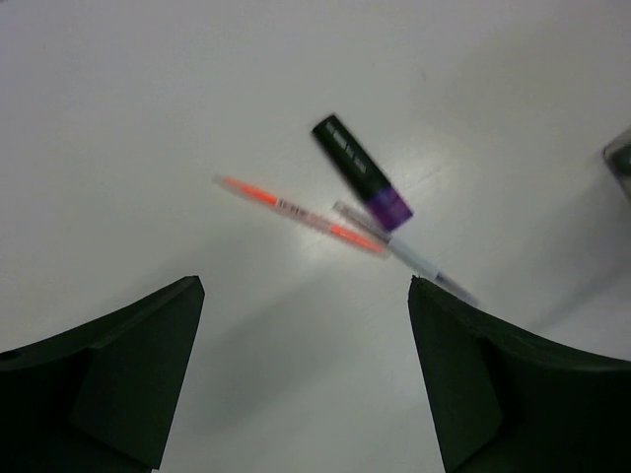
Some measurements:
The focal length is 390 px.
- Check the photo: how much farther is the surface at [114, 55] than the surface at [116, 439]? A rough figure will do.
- 21 cm
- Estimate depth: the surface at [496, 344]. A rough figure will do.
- 8 cm
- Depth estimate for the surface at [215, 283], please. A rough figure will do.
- 30 cm
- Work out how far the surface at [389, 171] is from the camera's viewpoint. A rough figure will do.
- 32 cm
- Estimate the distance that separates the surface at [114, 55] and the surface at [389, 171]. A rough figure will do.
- 24 cm
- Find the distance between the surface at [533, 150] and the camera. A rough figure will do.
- 33 cm
